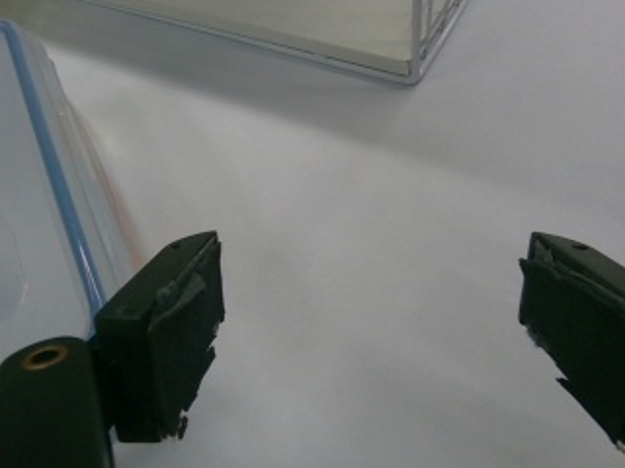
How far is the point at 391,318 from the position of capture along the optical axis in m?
0.17

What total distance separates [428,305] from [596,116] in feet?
0.42

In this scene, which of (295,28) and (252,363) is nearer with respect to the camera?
(252,363)

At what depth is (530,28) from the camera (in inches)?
9.25

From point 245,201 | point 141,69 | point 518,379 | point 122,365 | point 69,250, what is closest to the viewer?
point 122,365

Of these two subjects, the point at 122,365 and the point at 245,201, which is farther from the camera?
the point at 245,201

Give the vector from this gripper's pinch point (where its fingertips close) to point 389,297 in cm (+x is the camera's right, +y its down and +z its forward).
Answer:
(1.7, 2.0, 6.3)

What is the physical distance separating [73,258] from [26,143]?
5.5cm

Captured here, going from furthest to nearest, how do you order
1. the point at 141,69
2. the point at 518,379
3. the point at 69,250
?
the point at 141,69
the point at 518,379
the point at 69,250

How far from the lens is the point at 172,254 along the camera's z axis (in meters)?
0.09

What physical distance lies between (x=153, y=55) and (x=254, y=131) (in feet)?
0.35

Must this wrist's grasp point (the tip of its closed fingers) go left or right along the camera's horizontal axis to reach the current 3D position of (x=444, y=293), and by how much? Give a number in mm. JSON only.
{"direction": "right", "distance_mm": 39}

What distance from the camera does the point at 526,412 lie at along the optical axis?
0.473 feet

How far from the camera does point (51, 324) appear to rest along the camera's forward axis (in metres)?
0.12

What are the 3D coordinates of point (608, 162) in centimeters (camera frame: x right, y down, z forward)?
(13.5, -3.3, 18.5)

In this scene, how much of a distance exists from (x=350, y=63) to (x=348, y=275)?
0.13 meters

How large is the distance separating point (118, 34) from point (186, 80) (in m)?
0.08

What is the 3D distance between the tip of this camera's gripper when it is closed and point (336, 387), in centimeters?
7.2

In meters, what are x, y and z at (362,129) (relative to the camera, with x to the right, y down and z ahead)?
(0.026, -0.054, 0.220)

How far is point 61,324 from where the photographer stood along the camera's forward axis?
0.12 meters

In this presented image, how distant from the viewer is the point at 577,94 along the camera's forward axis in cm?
20.7

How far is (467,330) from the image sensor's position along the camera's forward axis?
6.36 inches

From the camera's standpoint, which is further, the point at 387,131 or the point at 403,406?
the point at 387,131

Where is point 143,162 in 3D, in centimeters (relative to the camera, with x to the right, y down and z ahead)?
(-9.2, -3.9, 23.7)

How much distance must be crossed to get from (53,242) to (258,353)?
0.08m

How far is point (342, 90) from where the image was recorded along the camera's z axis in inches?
9.31

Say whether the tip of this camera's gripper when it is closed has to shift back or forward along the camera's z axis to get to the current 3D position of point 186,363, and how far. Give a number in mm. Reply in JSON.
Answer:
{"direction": "back", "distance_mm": 33}
